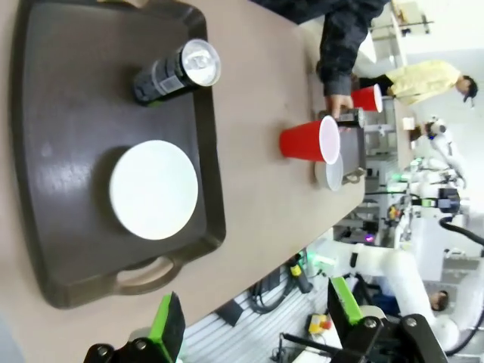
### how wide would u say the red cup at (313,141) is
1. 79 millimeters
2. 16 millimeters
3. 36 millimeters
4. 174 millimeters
1

